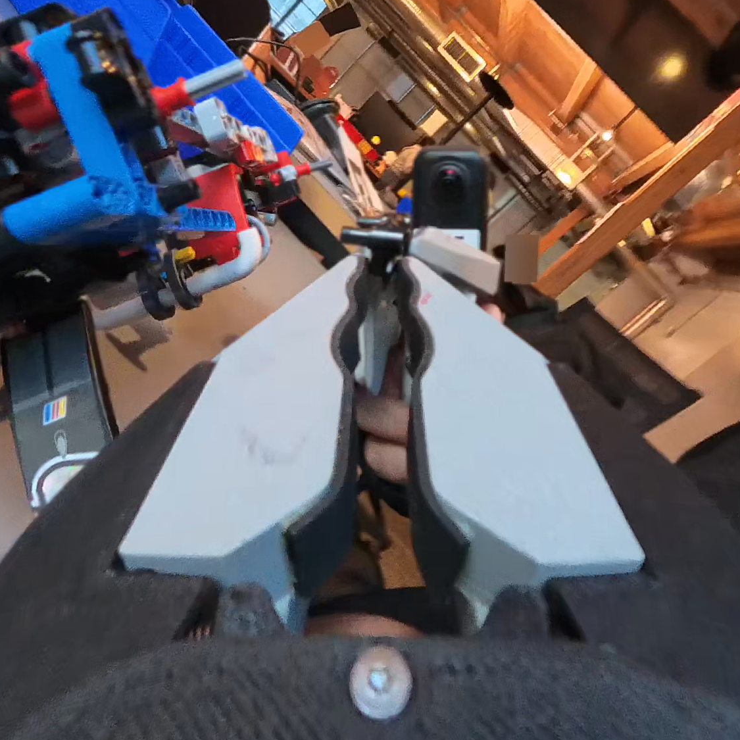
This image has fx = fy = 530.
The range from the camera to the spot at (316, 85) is 378.4 centimeters.
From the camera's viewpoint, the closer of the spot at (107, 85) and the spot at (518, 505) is the spot at (518, 505).
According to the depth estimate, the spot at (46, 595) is 6.5 centimeters from the camera.
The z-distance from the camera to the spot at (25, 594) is 6.5 centimeters.
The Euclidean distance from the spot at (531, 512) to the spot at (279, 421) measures 3.9 centimeters.
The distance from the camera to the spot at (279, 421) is 8.5 centimeters.
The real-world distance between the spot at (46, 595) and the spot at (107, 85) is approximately 8.6 centimeters.
